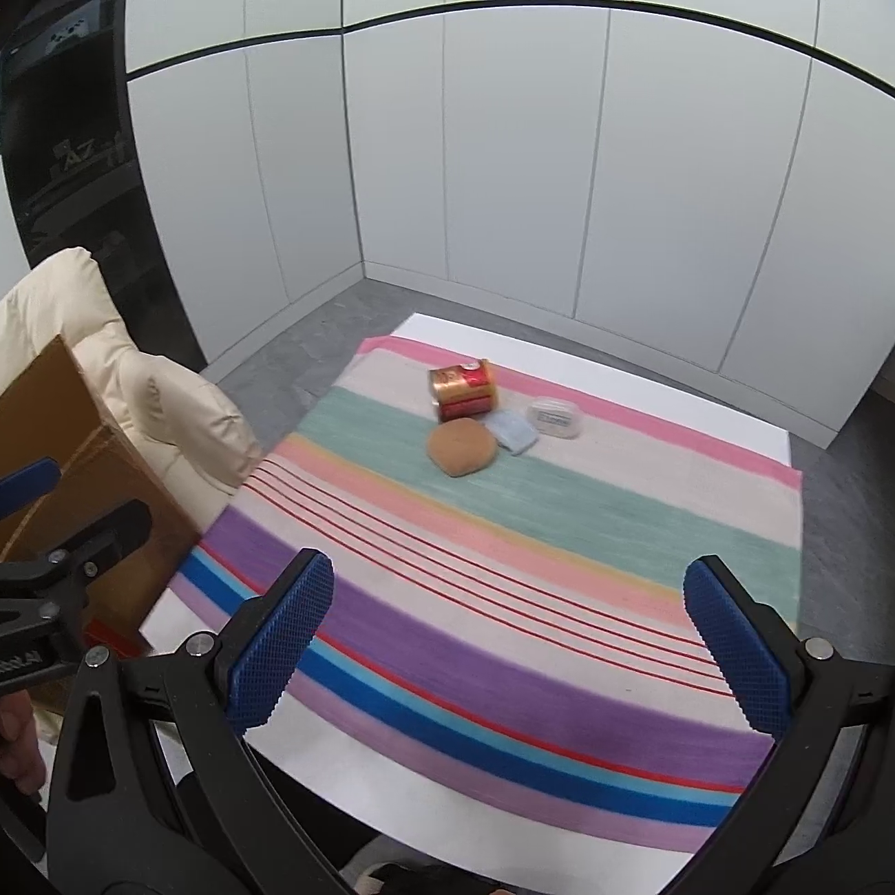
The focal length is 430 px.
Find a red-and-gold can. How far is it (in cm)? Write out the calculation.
Location: (463, 390)
Edge pixels: (431, 397), (494, 383)
Size in pixels = √((494 − 431)² + (397 − 383)²) = 65 px
Physical size ≈ 6.4 cm
Depth = focal length × physical size / size in pixels = 430 × 6.4 / 65 = 42.3 cm
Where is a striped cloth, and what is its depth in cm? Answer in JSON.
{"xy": [505, 641], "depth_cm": 29.6}
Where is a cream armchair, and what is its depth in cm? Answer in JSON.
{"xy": [177, 418], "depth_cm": 38.8}
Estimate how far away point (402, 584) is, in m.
0.324
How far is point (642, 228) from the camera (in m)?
0.953
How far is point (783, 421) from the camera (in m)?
1.077
